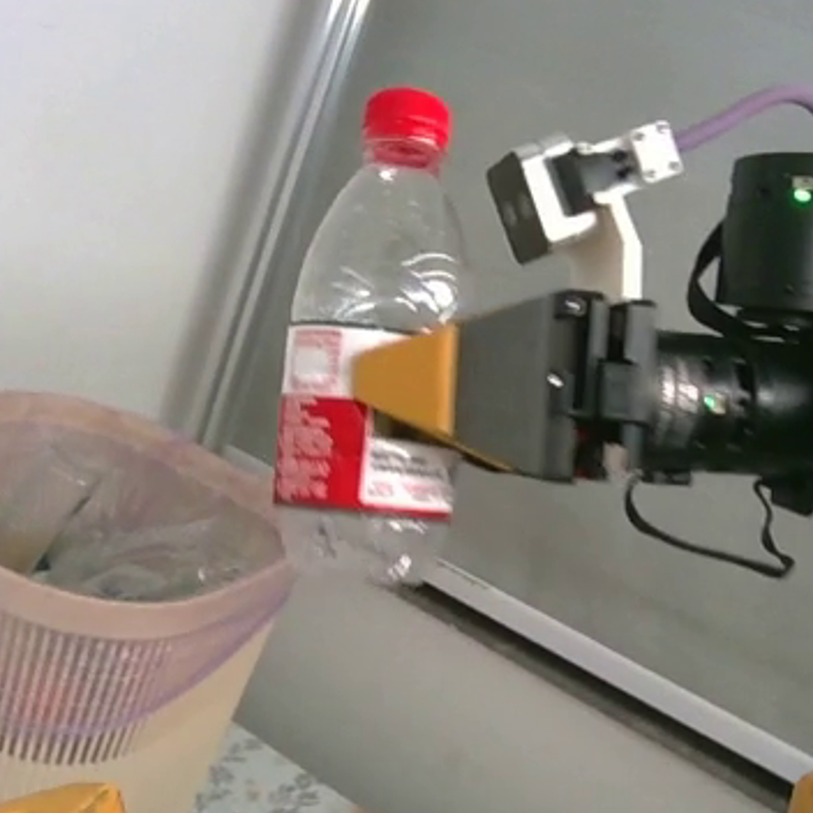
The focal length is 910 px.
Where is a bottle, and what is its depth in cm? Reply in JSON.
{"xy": [363, 495], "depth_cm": 30.5}
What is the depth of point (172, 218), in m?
0.82
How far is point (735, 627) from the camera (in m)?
0.78
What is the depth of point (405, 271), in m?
0.31
